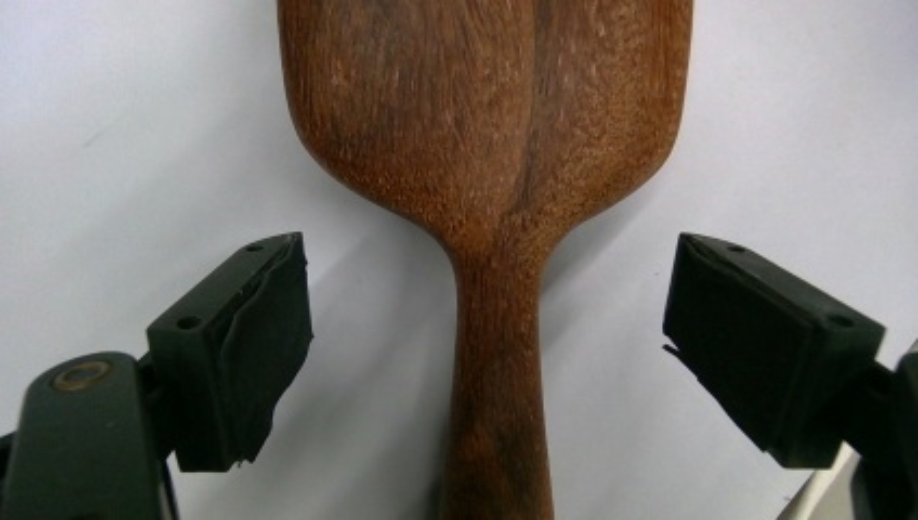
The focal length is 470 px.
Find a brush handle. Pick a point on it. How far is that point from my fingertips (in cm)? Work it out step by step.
Where the fingertips would meet: at (500, 268), depth ≈ 11.2 cm
Brush handle: at (494, 473), depth ≈ 9.6 cm
Ahead = object depth - fingertip depth = 9.6 - 11.2 = -1.6 cm
Right of the fingertips ≈ -0.3 cm
Down from the fingertips ≈ 4.1 cm
Total distance = √(ahead² + right² + down²) = √((-1.6)² + (-0.3)² + 4.1²) = 4.4 cm
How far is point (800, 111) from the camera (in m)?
0.145
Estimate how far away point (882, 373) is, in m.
0.065
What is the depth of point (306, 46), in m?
0.082
